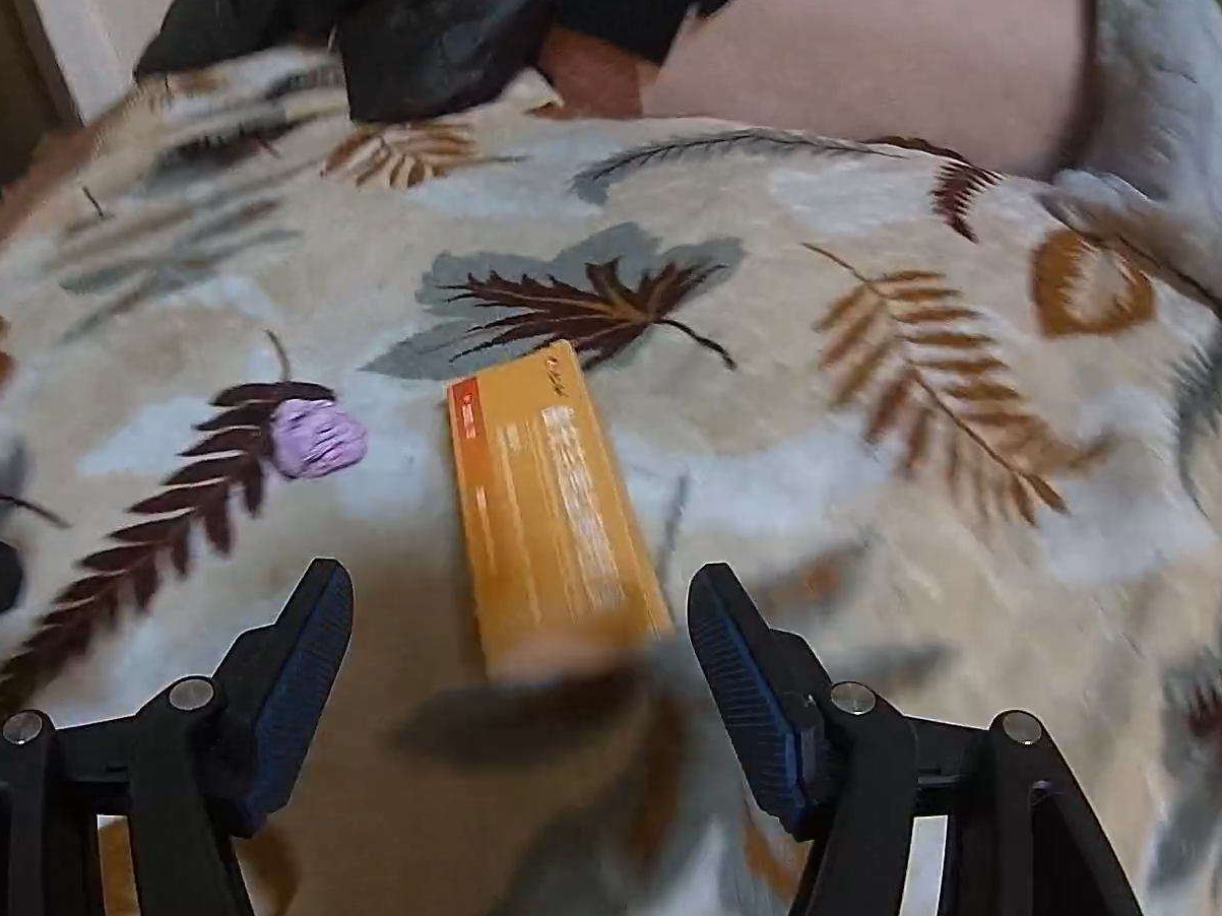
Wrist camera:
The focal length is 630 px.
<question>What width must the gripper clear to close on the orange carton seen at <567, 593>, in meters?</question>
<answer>0.045 meters</answer>
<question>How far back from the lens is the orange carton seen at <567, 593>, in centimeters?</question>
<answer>15.2 centimeters</answer>
